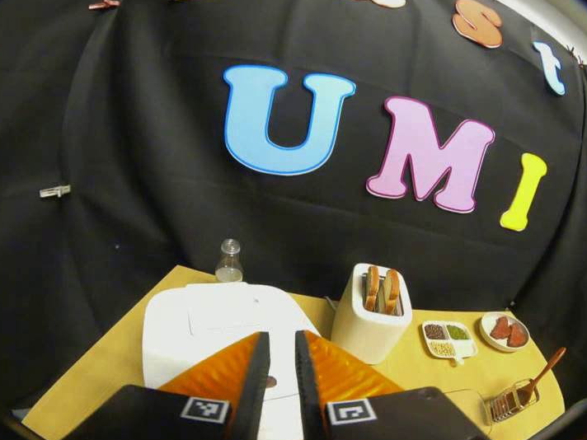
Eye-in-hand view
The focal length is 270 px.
- Looking at this photo, is pixel 494,229 or the wooden worktop located at 106,373 farther from where the picture was taken?
= pixel 494,229
- Now determine: the white toaster located at 370,320 or pixel 261,189, which is farther from the camera?
= pixel 261,189
- Does pixel 448,358 appear deeper in the image than pixel 504,236? (Y/N)
= N
- Where along the depth axis is pixel 79,187, counting from the camera (metres)? Round it. Digits only.
= 0.60
- Could you estimate how much farther pixel 322,250 is from the camera than pixel 406,339 (metres)? Round it. Digits only.
= 0.15
- Measure the straight-line distance from the white toaster located at 370,320 to the wooden worktop located at 106,373. Use metres. Round it. Digits only.
= 0.49
- What's the straight distance from pixel 261,189 over to pixel 494,229 (metres)? Round it. Digits only.
= 0.74
